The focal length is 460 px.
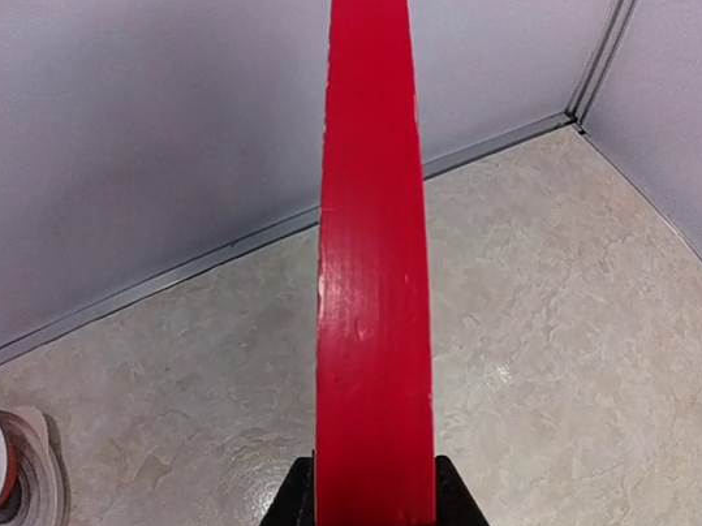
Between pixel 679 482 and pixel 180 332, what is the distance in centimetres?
59.7

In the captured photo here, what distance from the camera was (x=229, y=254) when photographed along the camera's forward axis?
0.54 m

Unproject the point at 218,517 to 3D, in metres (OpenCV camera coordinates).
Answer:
(-0.127, 0.242, 0.381)

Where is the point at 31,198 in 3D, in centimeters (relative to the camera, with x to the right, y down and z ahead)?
(-30.0, -5.8, 35.8)

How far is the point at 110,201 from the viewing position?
41.6 cm

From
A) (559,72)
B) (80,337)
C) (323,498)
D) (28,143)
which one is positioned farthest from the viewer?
(559,72)

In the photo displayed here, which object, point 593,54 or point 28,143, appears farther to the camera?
point 593,54

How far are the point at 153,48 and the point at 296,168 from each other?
230mm

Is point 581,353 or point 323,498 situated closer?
point 323,498

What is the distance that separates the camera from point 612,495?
392 millimetres

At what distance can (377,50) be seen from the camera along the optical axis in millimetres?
99

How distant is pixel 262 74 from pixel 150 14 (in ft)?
0.42

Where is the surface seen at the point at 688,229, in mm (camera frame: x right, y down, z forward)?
(538, -49, 596)

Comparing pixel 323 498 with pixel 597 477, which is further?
pixel 597 477

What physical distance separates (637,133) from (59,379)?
92.5cm

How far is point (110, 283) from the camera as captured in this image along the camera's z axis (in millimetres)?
499

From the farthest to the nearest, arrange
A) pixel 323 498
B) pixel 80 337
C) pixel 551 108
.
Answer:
pixel 551 108, pixel 80 337, pixel 323 498

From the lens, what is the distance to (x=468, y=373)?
0.47 m

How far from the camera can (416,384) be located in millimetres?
75

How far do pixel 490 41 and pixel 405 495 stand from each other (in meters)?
0.56

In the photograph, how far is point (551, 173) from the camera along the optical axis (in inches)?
25.19

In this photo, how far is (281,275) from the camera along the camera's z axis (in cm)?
53.0

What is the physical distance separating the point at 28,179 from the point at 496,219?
545 mm
